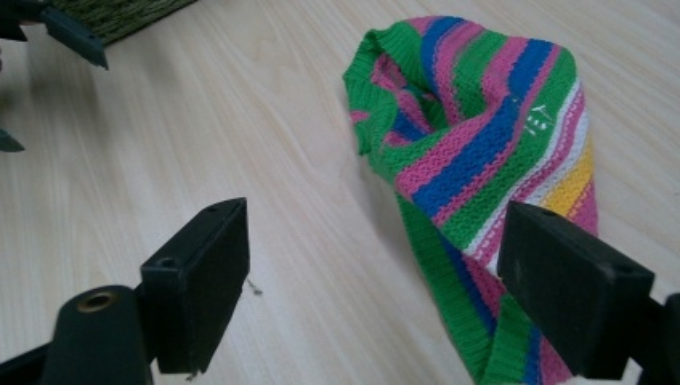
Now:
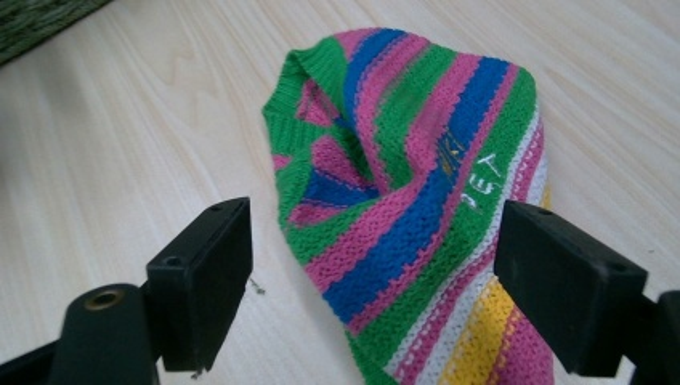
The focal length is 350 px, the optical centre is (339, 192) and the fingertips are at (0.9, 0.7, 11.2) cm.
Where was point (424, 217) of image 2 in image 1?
[501, 127]
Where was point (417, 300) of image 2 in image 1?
[492, 197]
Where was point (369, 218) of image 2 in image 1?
[452, 137]
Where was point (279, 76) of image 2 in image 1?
[356, 52]
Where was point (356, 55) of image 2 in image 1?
[429, 30]
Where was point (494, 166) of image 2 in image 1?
[546, 113]
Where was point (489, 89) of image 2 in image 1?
[538, 60]
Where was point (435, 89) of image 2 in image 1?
[492, 60]
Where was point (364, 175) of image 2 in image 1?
[433, 125]
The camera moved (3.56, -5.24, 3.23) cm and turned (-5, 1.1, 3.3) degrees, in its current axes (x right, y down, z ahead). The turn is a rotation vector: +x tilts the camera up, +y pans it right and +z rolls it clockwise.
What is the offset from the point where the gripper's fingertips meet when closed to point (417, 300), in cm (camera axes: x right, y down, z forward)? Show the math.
In image 1: (492, 197)
Lens distortion: small
Without the rotation = (492, 197) rotated by (5, -1.1, -3.3) degrees = (484, 158)
Parallax in y = 158 - 300 = -142 px
Pixels from centre = 158 - 192 = -34 px
Depth = (focal length * move down - pixels from centre * move ahead) / parallax = (350 * (-5.24) - (-34) * 3.23) / (-142) = (-1834 - (-109.82)) / (-142) = -1724.18 / (-142) = 12.1 cm
Right of the camera = (x - centre x) * depth / focal length = (417 - 339) * 12.1 / 350 = 2.7 cm
Down from the camera = (y - centre y) * depth / focal length = (300 - 192) * 12.1 / 350 = 3.7 cm
From the fingertips = (right, down, depth) - fingertips = (2.7, 3.7, 12.1) - (0.9, 0.7, 11.2) = (1.8, 3.0, 0.9) cm
Between the fingers? no
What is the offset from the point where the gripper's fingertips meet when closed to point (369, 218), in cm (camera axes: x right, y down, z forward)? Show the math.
In image 1: (452, 137)
Lens distortion: small
Without the rotation = (452, 137) rotated by (5, -1.1, -3.3) degrees = (442, 99)
Parallax in y = 99 - 218 = -119 px
Pixels from centre = 99 - 192 = -93 px
Depth = (focal length * move down - pixels from centre * move ahead) / parallax = (350 * (-5.24) - (-93) * 3.23) / (-119) = (-1834 - (-300.39)) / (-119) = -1533.61 / (-119) = 12.9 cm
Right of the camera = (x - centre x) * depth / focal length = (369 - 339) * 12.9 / 350 = 1.1 cm
Down from the camera = (y - centre y) * depth / focal length = (218 - 192) * 12.9 / 350 = 1.0 cm
From the fingertips = (right, down, depth) - fingertips = (1.1, 1.0, 12.9) - (0.9, 0.7, 11.2) = (0.2, 0.3, 1.7) cm
Between the fingers? maybe
